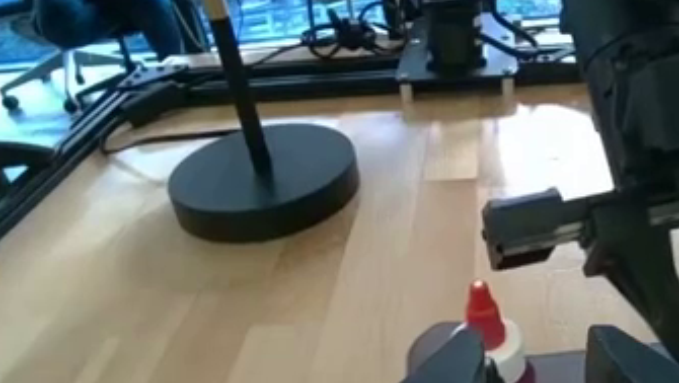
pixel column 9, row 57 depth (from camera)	394.6cm
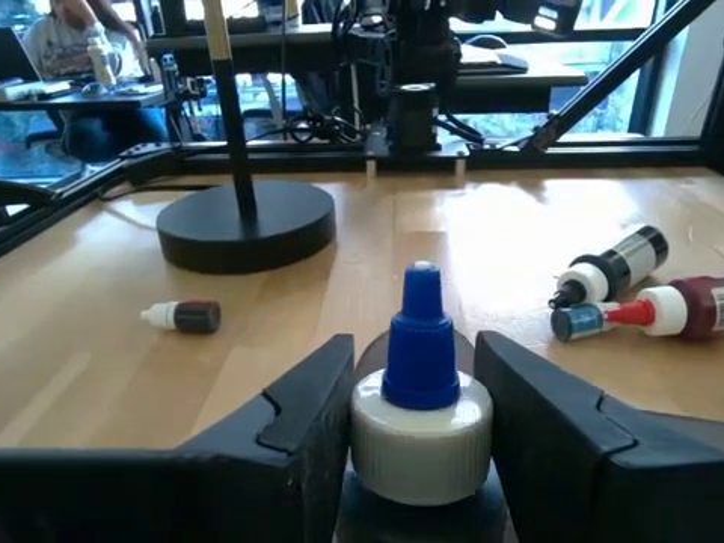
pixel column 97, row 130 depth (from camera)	229.6cm
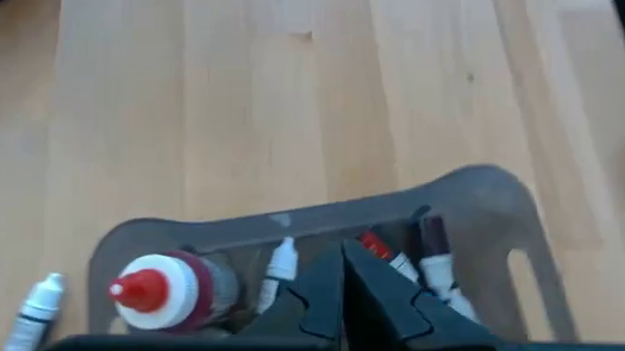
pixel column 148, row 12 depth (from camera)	29.6cm
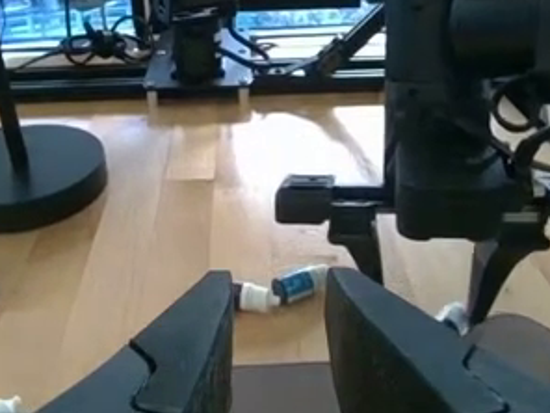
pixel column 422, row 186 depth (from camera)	30.5cm
